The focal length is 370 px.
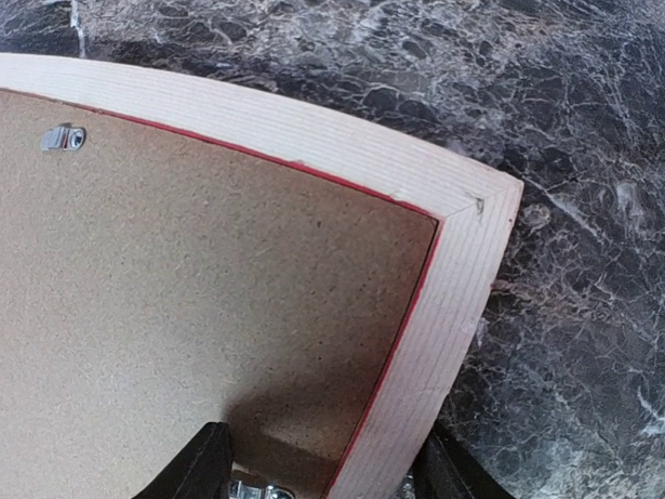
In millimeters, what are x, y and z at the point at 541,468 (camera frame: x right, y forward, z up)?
(70, 95, -72)

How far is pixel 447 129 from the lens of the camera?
99mm

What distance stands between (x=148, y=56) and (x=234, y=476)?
146 mm

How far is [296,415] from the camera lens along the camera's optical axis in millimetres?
98

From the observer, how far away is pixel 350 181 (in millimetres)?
94

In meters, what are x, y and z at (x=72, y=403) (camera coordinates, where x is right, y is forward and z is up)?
(-0.094, 0.103, -0.056)

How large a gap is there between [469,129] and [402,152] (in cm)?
2.5

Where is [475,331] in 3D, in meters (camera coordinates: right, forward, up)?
(0.041, 0.098, -0.023)

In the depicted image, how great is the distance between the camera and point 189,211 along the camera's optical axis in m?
0.10

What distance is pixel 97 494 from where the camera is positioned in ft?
0.34

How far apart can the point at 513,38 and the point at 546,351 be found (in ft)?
0.32

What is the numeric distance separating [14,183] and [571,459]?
9.00 inches

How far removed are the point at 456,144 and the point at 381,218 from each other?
0.03 meters

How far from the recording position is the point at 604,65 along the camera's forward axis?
9.2cm

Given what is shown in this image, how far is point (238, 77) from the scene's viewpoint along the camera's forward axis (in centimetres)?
10.6

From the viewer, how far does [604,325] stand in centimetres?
9.3

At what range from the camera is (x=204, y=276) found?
0.328 ft
